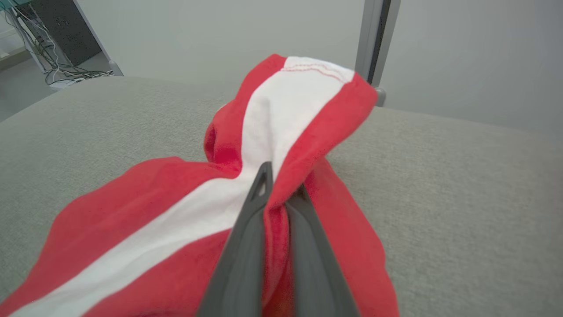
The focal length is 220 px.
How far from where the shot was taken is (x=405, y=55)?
0.456 meters

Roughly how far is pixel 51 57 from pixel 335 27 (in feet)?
7.181

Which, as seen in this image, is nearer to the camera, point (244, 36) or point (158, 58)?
point (244, 36)

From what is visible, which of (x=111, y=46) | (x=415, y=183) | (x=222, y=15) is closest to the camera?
(x=415, y=183)

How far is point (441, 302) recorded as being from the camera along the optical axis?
0.394 ft

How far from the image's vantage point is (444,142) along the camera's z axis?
22.1 centimetres

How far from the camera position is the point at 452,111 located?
1.609ft

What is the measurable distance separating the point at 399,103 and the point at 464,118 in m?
0.148

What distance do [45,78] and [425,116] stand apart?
237.4 cm

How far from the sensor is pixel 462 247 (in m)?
0.141

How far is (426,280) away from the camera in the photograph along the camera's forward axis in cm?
12.9

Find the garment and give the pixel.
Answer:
(286, 101)

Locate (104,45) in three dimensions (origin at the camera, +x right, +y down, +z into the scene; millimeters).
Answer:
(-696, -432, 818)

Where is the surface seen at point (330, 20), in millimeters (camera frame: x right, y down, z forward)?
(108, -295, 465)

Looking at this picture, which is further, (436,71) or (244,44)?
(244,44)

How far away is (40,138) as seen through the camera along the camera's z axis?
28.4 centimetres

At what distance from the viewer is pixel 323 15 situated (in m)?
0.463

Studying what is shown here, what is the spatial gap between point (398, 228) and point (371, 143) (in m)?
0.097
